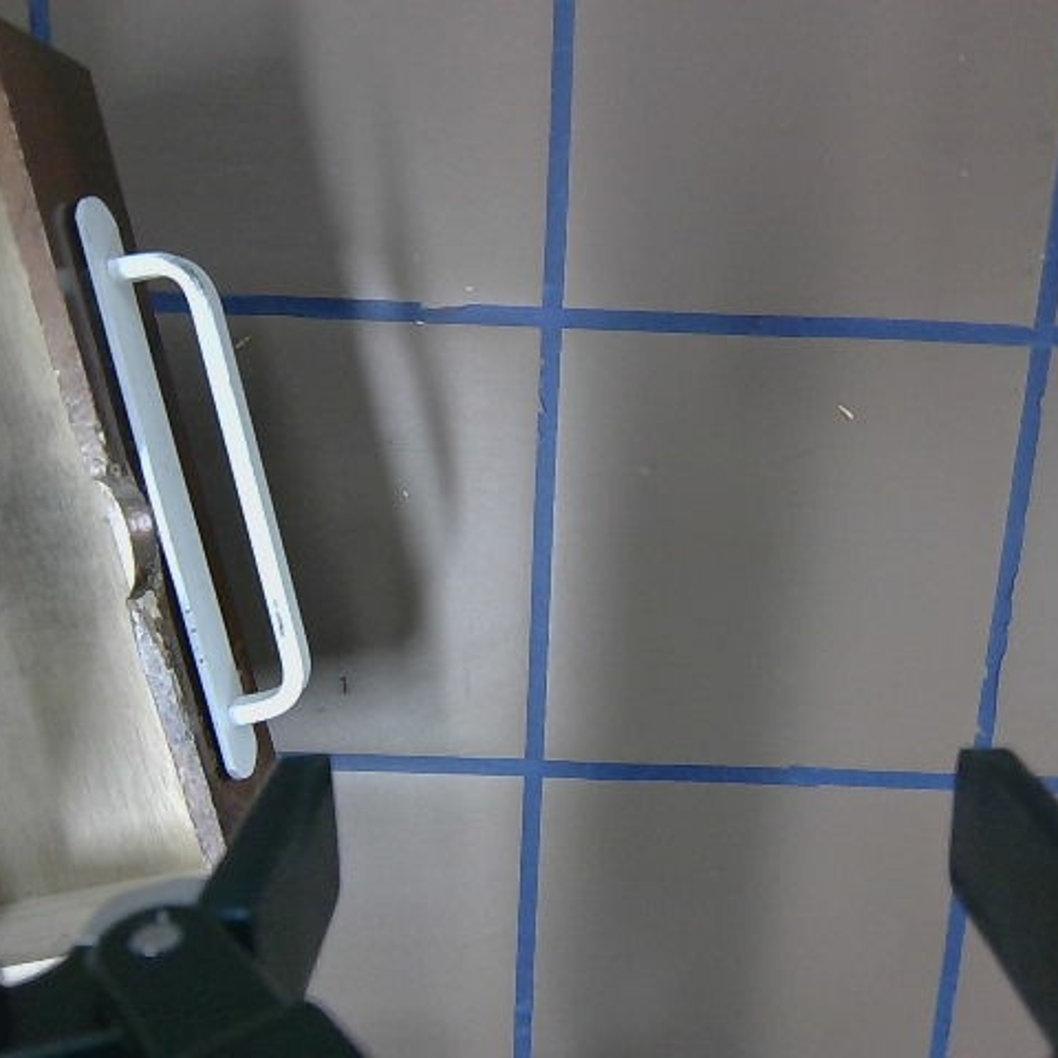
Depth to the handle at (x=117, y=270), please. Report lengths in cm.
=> 35.5 cm
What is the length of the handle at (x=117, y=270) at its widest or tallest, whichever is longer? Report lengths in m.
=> 0.174 m
